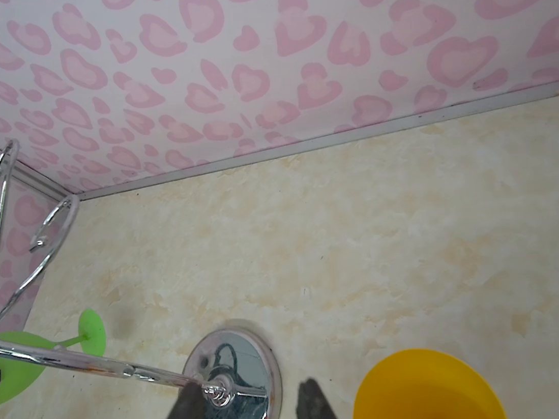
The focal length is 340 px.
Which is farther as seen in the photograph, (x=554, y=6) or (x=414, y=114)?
(x=414, y=114)

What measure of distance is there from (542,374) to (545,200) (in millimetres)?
163

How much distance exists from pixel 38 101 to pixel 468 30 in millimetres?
664

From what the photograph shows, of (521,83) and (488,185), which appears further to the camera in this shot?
(521,83)

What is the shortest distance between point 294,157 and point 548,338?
1.202ft

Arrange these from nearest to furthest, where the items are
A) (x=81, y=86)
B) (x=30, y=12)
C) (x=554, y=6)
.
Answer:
(x=554, y=6) < (x=30, y=12) < (x=81, y=86)

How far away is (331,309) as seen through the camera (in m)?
0.43

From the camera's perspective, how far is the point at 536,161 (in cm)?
40.9

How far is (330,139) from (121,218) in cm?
46.0

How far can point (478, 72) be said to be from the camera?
455 millimetres

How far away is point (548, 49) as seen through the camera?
422mm

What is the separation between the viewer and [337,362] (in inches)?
15.88

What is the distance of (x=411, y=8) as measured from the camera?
39.2cm

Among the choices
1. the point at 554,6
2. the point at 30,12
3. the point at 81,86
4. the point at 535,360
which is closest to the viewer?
the point at 535,360

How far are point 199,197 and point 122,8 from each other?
0.30m

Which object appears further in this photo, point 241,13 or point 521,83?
point 521,83

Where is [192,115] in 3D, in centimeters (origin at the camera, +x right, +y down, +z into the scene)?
(-15.0, -14.9, 56.6)

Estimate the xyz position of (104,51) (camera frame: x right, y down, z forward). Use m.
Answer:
(-0.257, -0.216, 0.471)

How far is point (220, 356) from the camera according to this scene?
1.453ft

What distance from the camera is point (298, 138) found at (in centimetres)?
59.1

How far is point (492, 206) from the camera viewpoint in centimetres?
40.8

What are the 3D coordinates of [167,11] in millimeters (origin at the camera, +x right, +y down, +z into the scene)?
(-142, -233, 414)

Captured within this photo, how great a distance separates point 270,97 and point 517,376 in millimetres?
422
